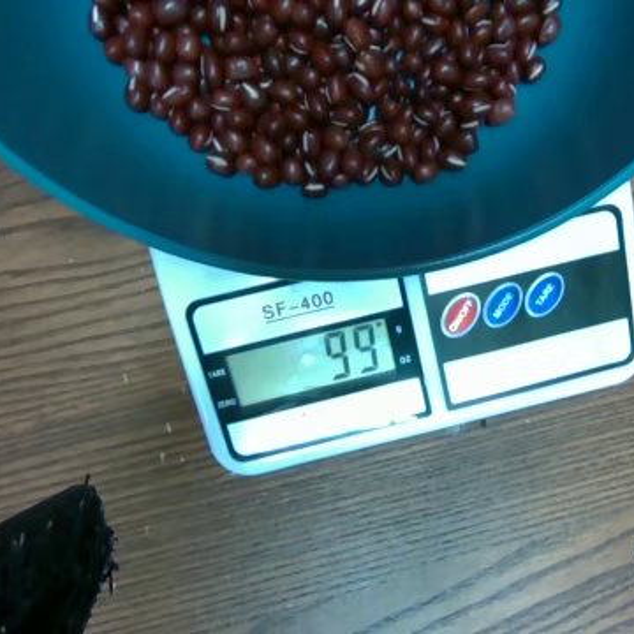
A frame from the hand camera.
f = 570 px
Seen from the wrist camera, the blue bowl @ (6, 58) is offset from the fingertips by 7.5 cm to the left.
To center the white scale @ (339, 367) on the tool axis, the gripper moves 1.6 cm to the left and 2.4 cm down.
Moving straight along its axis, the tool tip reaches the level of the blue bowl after 5.2 cm.
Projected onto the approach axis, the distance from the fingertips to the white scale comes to 9.0 cm.
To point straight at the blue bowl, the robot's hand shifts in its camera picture up.
